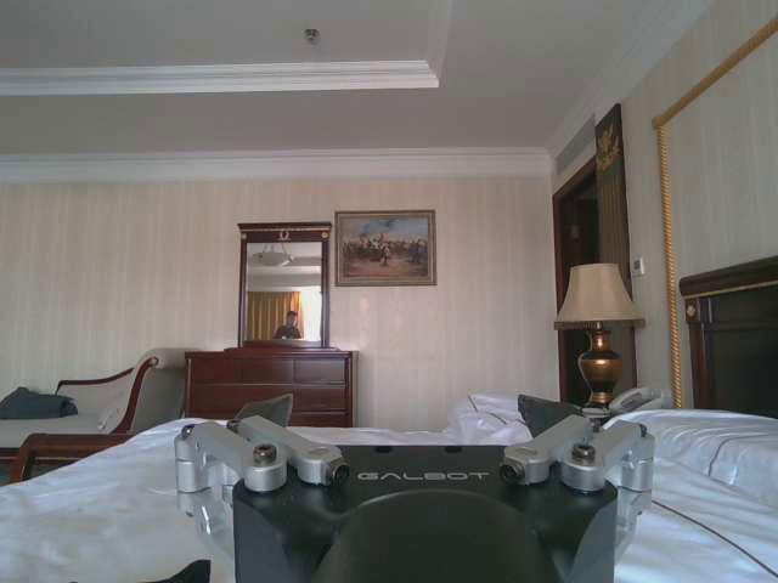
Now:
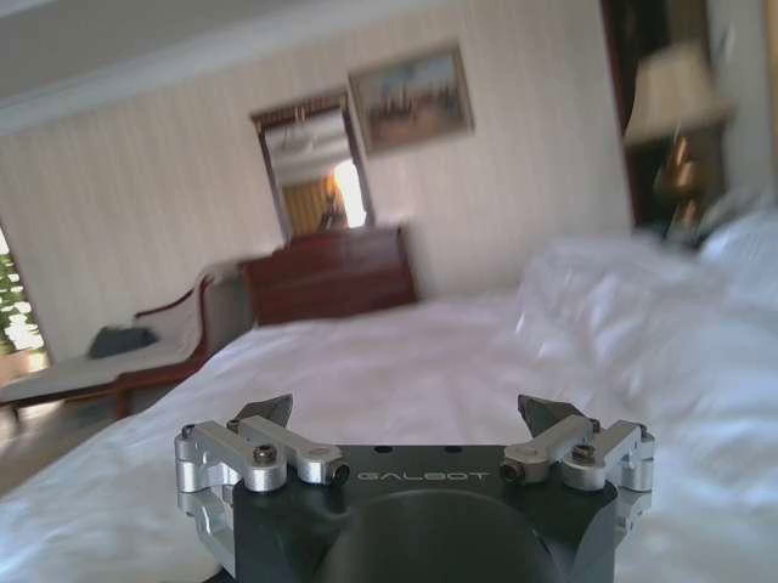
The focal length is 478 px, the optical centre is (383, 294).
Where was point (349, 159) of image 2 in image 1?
[318, 283]
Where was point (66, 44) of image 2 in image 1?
[95, 127]
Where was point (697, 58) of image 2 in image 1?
[618, 270]
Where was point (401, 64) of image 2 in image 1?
[383, 216]
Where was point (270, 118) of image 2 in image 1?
[257, 229]
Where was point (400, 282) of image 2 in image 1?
[340, 406]
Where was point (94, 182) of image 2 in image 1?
[70, 245]
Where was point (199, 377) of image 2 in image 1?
[124, 448]
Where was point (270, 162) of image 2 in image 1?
[245, 267]
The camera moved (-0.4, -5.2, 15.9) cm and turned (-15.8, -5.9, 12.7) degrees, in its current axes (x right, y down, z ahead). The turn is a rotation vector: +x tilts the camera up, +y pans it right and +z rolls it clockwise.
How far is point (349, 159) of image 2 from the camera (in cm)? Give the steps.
Match in image 1: (318, 283)
Lens distortion: small
With the camera's turn undone = (318, 283) rotated by (15.8, 5.9, -12.7) degrees = (350, 158)
Shift in x = 350 - 349 = 1 px, too small to triangulate
Estimated depth ~ 329.6 cm
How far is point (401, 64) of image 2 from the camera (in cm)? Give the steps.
Match in image 1: (383, 216)
Lens distortion: small
With the camera's turn undone = (383, 216) rotated by (15.8, 5.9, -12.7) degrees = (400, 67)
Shift in y = 67 - 64 = 3 px, too small to triangulate
Estimated depth ~ 316.7 cm
